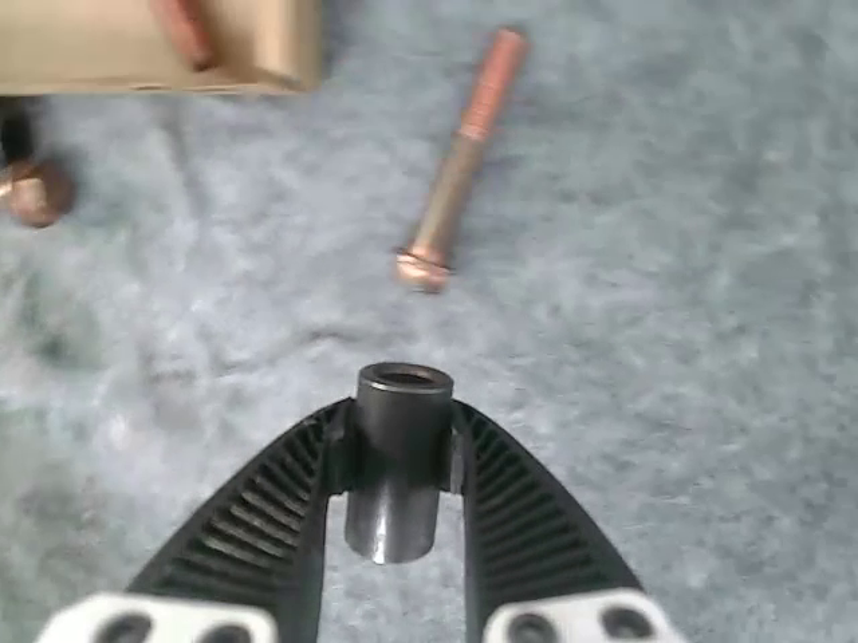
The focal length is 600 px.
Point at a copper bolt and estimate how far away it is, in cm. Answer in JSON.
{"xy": [463, 161], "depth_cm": 17.8}
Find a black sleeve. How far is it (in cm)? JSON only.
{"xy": [398, 469], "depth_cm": 11.5}
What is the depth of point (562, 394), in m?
0.191
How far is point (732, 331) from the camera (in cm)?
18.1
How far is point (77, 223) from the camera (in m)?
0.194
